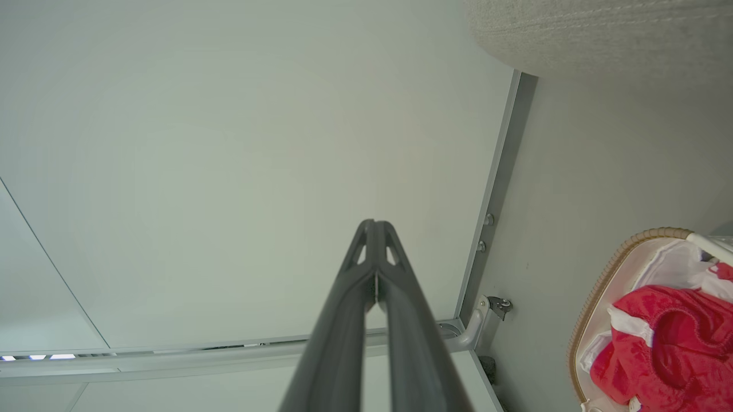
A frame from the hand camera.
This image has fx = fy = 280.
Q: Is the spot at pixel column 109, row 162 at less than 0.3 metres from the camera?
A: no
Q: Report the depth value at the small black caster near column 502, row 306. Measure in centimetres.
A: 74.4 centimetres
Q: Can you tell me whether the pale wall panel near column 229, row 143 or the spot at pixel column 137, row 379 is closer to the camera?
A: the pale wall panel near column 229, row 143
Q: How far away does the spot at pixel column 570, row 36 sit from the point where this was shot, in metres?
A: 0.192 metres
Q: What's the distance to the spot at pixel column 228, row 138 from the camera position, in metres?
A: 0.603 metres
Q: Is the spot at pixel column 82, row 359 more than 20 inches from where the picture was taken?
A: yes
